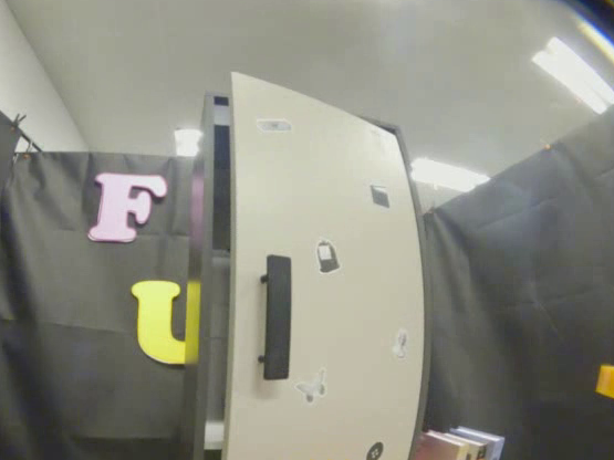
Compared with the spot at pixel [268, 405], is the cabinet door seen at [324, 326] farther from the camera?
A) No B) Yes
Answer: B
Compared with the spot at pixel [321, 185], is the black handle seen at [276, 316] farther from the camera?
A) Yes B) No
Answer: B
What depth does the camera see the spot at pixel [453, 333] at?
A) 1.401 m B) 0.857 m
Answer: A
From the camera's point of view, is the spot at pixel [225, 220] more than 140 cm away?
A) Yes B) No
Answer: B
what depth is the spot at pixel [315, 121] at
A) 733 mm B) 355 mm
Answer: A
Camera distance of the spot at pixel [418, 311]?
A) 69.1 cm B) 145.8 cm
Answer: A
